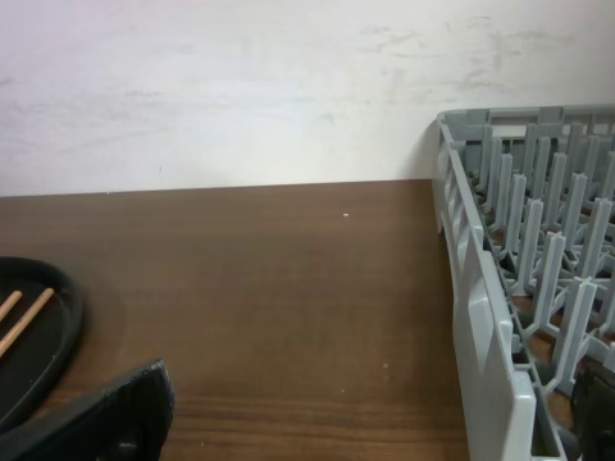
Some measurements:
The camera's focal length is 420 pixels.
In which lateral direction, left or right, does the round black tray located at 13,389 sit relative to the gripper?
left

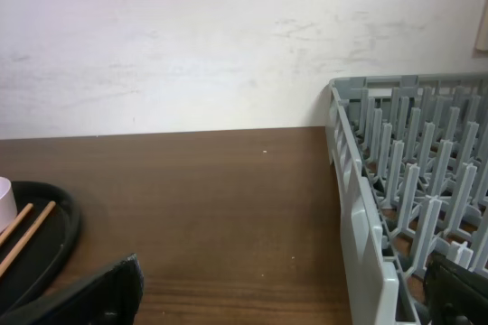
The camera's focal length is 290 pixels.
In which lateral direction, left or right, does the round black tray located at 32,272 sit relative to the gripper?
left

